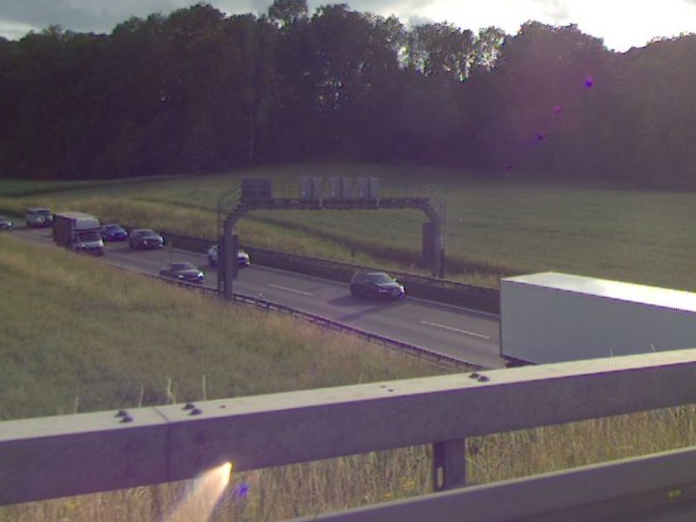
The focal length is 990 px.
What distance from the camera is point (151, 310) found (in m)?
42.6

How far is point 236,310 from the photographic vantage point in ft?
134

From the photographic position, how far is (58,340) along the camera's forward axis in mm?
34866

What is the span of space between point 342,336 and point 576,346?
346 inches

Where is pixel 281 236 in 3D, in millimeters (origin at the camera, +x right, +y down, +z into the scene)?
(-4938, -1912, 78951)

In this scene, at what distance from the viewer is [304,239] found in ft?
247

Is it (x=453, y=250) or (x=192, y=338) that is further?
(x=453, y=250)

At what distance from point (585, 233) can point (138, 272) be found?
3471 cm

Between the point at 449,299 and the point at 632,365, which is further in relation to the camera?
the point at 449,299

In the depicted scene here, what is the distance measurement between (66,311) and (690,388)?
83.1ft

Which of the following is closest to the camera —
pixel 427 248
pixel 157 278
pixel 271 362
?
pixel 271 362

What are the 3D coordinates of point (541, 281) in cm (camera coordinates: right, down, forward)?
(715, 74, 3574)

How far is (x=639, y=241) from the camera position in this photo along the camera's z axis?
70141 millimetres

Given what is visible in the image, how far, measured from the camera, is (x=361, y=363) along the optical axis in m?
30.3

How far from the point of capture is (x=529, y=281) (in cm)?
3638

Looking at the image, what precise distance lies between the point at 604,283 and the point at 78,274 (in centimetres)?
2857

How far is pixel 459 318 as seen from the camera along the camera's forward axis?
48289mm

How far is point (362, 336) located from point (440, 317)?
12276mm

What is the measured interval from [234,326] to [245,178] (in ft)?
49.6

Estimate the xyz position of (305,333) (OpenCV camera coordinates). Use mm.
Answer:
(-1538, 2720, 40104)

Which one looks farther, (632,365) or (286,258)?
(286,258)

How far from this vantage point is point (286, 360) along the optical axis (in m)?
31.5

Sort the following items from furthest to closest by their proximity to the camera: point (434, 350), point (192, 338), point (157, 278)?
point (157, 278) → point (192, 338) → point (434, 350)
